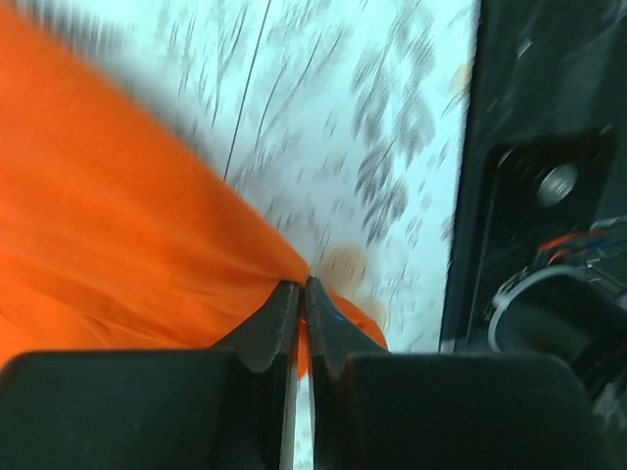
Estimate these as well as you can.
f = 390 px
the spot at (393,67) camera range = 15.3cm
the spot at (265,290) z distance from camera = 14.6cm
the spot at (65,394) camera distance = 3.1cm
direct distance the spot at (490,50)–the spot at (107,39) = 14.8cm
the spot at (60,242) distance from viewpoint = 13.9cm
